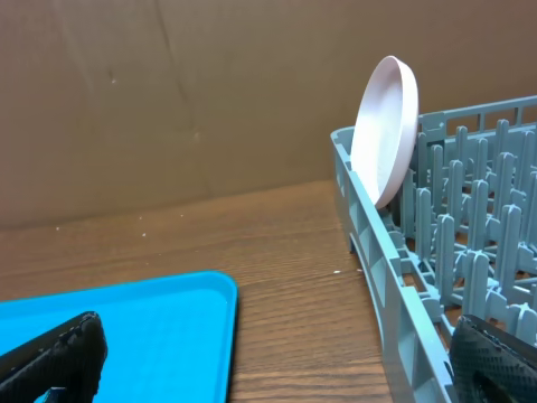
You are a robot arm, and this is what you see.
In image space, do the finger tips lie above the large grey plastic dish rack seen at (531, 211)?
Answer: No.
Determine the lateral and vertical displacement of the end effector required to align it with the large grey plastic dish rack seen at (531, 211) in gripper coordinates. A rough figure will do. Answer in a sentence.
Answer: It's 0.24 m to the right and 0.08 m down in the gripper's frame.
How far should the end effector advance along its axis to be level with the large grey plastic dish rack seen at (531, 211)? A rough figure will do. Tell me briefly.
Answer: About 0.24 m.
